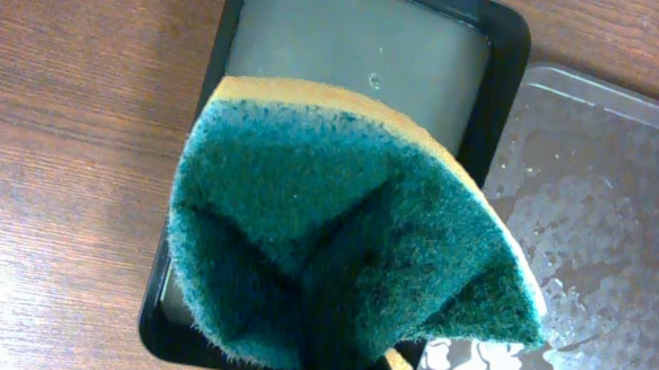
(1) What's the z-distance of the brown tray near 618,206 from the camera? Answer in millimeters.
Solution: The camera is 353 mm from the brown tray near 618,206.
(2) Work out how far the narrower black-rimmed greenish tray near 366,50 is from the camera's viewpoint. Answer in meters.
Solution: 0.286 m or so.
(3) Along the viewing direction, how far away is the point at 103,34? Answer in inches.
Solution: About 10.2 in.
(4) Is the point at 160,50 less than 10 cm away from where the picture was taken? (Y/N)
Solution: N
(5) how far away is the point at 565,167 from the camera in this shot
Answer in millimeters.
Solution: Estimated at 336 mm.
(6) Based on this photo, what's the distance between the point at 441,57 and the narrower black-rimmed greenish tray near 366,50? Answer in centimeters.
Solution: 5.4 cm
